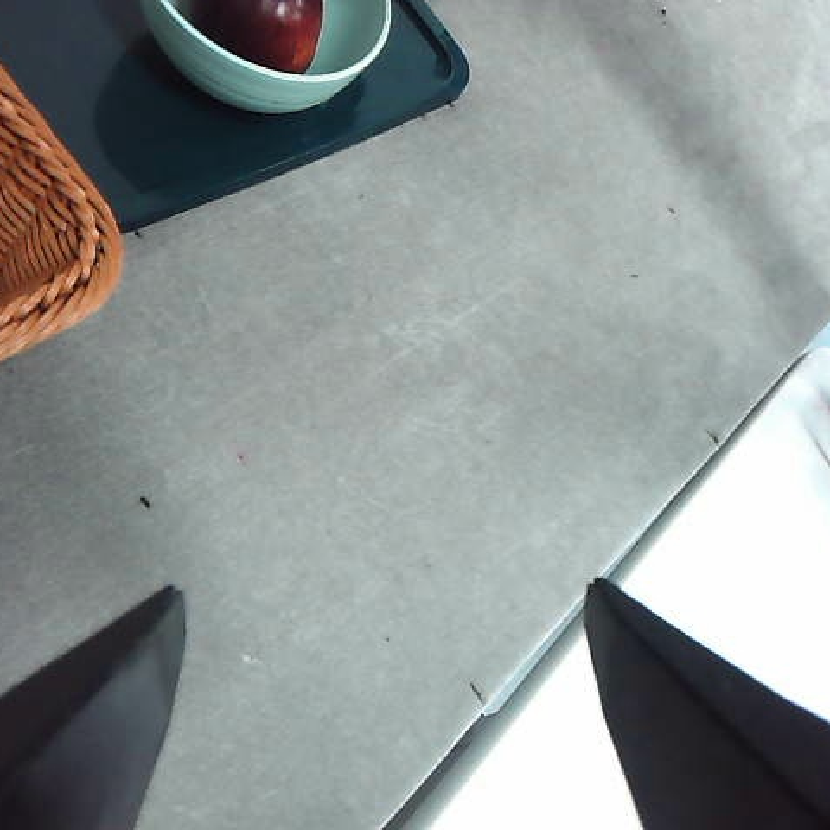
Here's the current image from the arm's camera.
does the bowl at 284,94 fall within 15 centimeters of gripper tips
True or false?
False
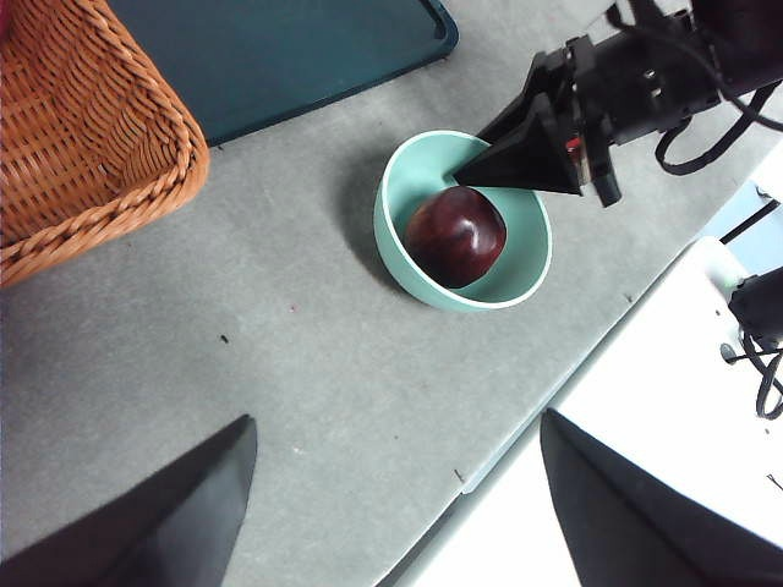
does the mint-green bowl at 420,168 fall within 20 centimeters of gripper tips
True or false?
False
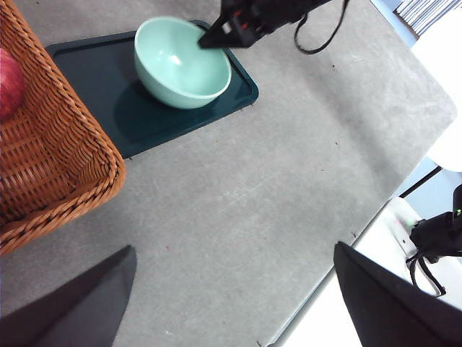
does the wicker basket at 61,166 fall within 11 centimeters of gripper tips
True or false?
False
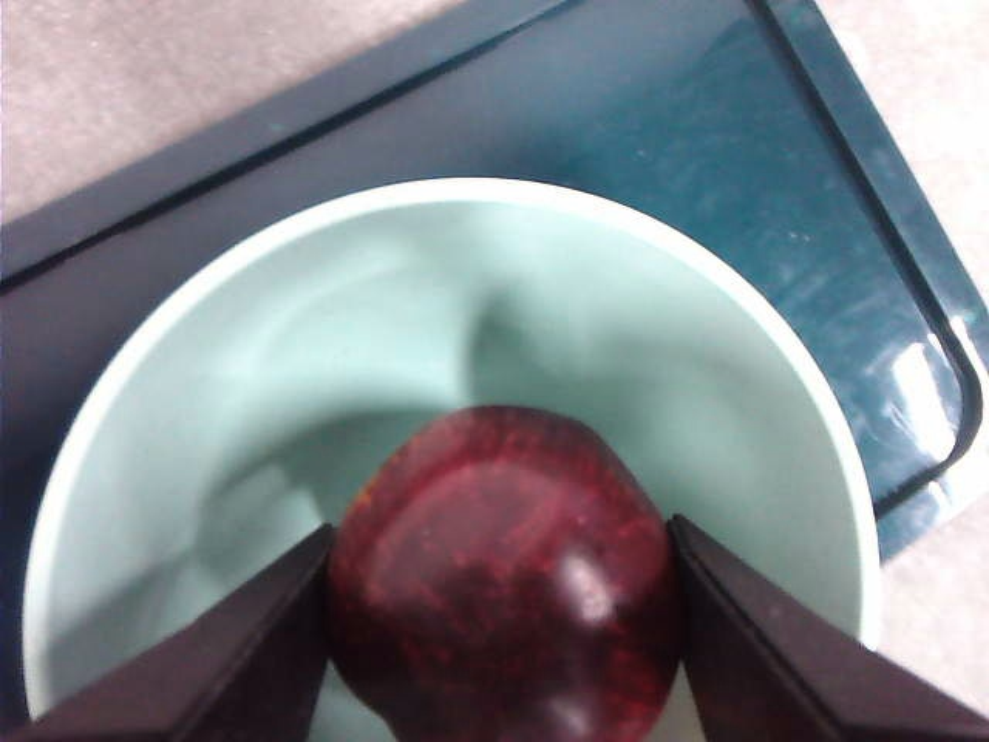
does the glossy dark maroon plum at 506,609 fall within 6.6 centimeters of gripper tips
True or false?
True
